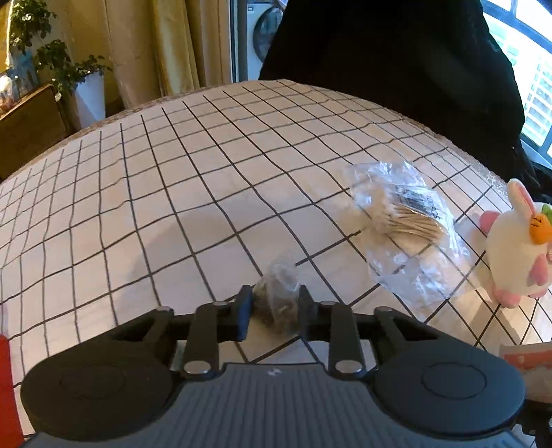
**Where along the depth axis is the surface at (244,415), counting from the camera (centimetres)? A rough figure will do.**
4 centimeters

**camera to the surface at (115,64) distance pls
Give it in centimetres. A rough figure will do.**
108 centimeters

**The surface at (457,119) — depth (centimetres)? A rough figure will do.**
34 centimeters

